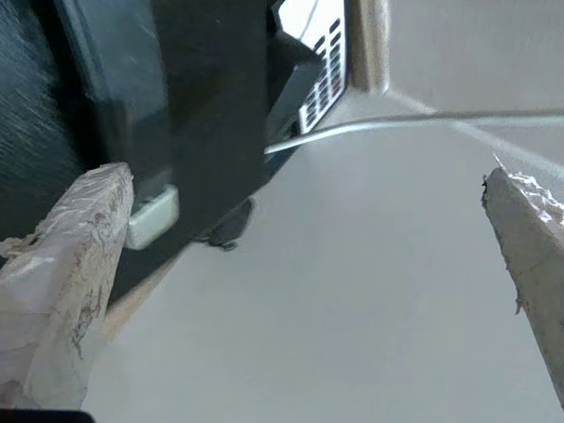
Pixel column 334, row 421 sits 42.6 cm from the camera.
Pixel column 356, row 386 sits 43.5 cm from the camera.
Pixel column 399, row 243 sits 48.5 cm from the camera.
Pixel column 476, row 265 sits 45.9 cm from the camera.
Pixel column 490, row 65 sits 42.7 cm from the camera.
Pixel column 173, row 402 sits 46.3 cm from the camera.
